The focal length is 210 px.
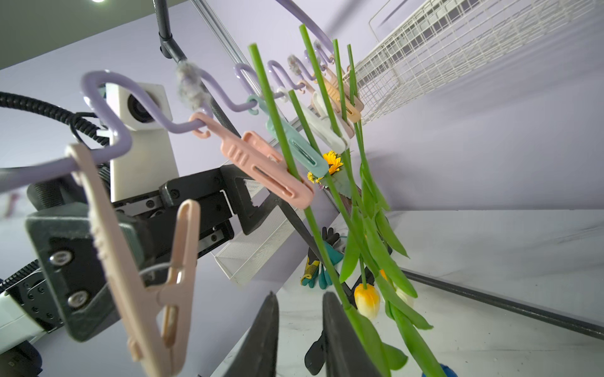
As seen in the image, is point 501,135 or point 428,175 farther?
point 428,175

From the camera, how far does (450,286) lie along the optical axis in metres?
0.378

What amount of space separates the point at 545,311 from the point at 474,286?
85 mm

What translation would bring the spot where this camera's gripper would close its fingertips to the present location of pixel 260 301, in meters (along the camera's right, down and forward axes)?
(-0.135, 0.341, 0.657)

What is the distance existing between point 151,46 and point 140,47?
0.105 feet

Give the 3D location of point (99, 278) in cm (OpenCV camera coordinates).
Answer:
(-10.3, 4.6, 11.0)

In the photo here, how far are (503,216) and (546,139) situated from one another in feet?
0.489

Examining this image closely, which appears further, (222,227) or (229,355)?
(229,355)

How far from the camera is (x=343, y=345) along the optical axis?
2.57 inches

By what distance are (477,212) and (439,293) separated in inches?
8.05

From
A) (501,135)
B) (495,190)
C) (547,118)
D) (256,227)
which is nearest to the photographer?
(256,227)

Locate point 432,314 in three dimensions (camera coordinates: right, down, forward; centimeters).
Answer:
(23.3, 21.3, 36.8)

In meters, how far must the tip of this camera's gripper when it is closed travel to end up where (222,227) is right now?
0.133

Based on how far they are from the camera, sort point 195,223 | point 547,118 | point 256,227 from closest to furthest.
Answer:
1. point 195,223
2. point 256,227
3. point 547,118

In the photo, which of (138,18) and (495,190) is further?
(138,18)

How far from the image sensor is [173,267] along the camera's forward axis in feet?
0.277

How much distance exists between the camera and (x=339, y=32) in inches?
18.50

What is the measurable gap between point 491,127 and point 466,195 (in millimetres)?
167

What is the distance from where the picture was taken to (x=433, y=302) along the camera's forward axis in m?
0.383

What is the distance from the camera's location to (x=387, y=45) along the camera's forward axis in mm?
399

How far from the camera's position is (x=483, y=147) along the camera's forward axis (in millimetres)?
418

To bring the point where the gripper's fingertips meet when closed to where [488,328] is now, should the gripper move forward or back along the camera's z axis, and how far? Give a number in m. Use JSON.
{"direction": "forward", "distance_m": 0.212}

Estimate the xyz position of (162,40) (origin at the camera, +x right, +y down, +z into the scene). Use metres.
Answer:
(-0.218, -0.215, 0.339)

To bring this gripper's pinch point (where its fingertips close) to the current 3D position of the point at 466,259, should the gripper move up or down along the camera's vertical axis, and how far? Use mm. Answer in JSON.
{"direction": "down", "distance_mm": 85}

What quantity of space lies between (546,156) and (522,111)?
0.087 meters

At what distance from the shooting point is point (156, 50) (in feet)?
2.224

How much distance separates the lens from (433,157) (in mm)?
503
